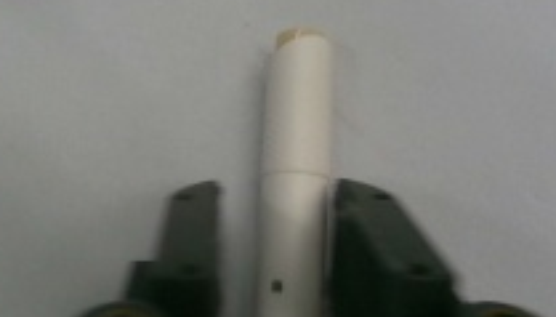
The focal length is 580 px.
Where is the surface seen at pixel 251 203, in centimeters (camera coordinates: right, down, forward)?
(-0.5, 0.9, 11.3)

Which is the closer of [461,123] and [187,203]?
[187,203]

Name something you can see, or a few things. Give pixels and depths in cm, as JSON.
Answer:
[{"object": "white pen", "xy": [296, 185], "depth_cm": 10.3}]

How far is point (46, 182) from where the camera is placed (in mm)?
111

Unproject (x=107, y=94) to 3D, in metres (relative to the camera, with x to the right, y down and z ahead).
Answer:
(-0.035, -0.013, 0.116)

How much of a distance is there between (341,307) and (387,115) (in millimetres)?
42

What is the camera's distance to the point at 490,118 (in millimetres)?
121

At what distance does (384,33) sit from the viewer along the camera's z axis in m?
0.124

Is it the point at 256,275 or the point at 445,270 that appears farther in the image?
the point at 256,275

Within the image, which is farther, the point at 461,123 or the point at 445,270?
the point at 461,123

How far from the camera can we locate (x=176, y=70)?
0.388ft

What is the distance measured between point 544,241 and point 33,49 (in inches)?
4.30

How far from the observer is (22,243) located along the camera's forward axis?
10.7 centimetres

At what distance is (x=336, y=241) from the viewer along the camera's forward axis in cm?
9.8

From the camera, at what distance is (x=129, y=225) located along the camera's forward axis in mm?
110

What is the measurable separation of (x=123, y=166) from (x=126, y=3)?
0.035m

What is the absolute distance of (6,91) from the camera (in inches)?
4.51
